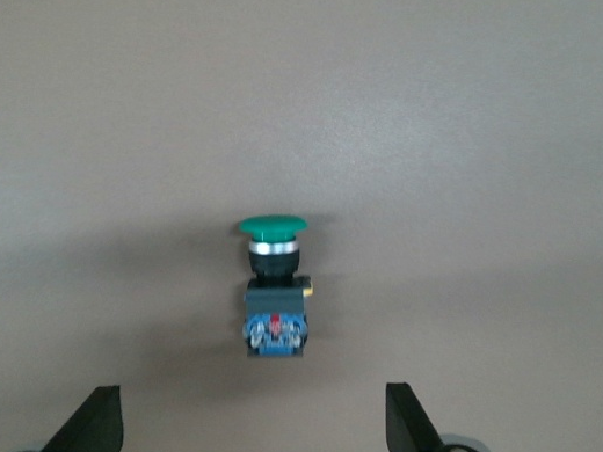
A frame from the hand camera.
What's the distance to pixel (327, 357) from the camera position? 28.9 cm
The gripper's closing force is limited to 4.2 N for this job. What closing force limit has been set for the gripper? The gripper's closing force is limited to 4.2 N.
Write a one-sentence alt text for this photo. A green mushroom-head push button with a blue contact block lies on a plain greyish surface, with two dark gripper fingers below it.
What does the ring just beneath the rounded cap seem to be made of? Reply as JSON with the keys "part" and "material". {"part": "ring beneath the cap", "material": "metal"}
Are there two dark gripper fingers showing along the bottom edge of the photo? Yes, two dark fingers poke in along the bottom edge.
